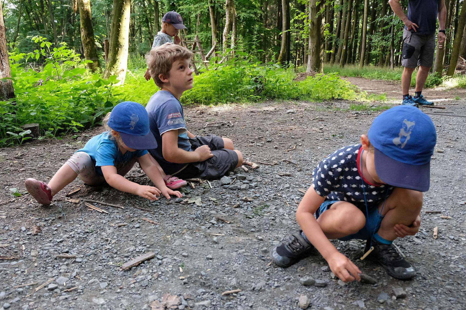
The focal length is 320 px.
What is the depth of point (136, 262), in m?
1.944
